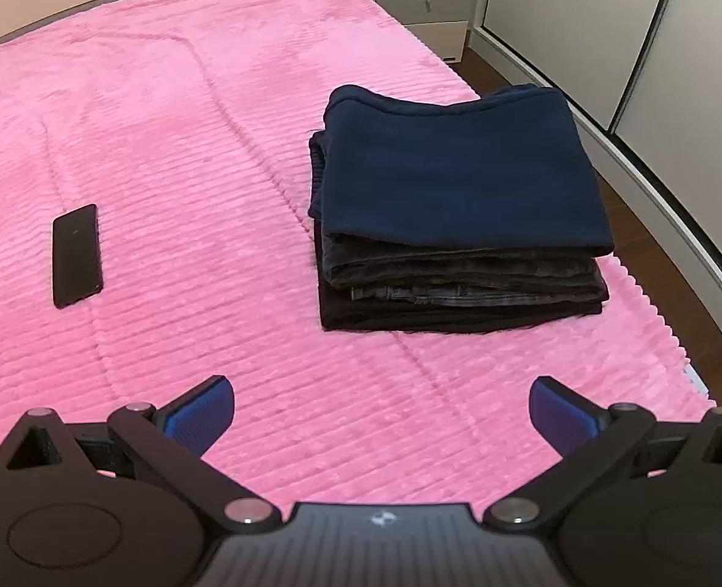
1. closest to cam between pixel (x=430, y=176) and pixel (x=211, y=126)? Answer in JSON.
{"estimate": "pixel (x=430, y=176)"}
2. At what distance from the camera does the pink bed seen at (x=159, y=138) appear? I need it in centimeters. Round it. Answer in JSON.
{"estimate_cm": 67}
3. does pixel (x=552, y=69) exceed 300 centimetres in distance from the camera
Answer in JSON.
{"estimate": false}
